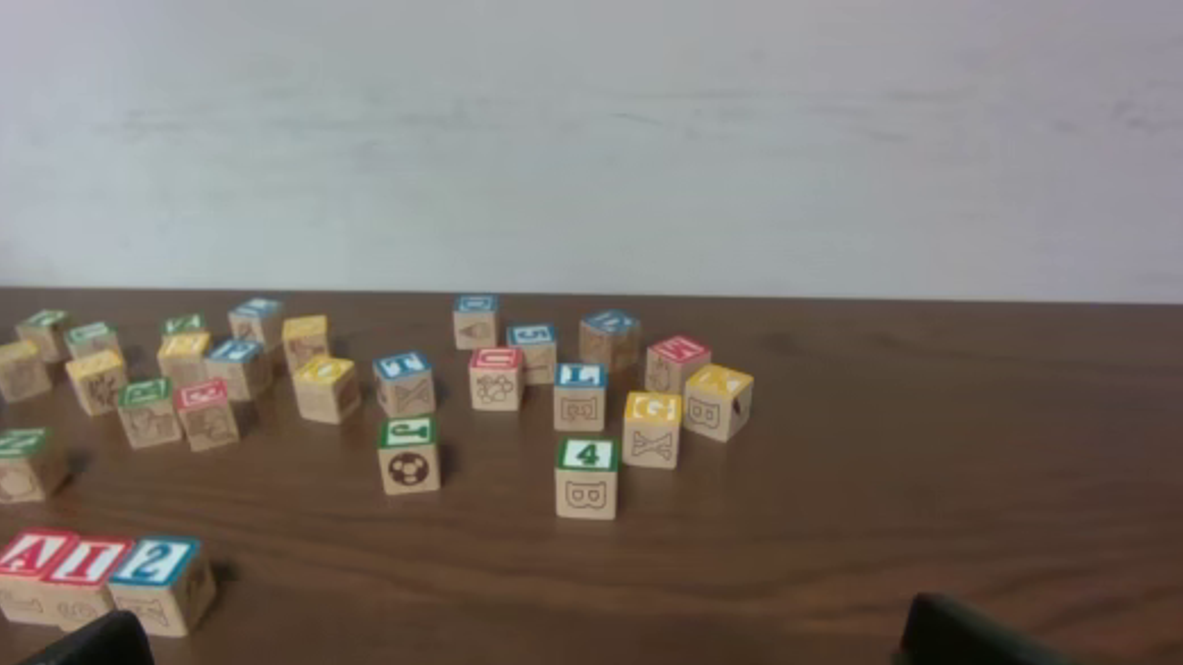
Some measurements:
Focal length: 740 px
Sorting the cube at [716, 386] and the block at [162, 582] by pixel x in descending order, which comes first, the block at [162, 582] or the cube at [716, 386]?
the cube
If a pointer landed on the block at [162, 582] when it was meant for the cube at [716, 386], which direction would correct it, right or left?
right
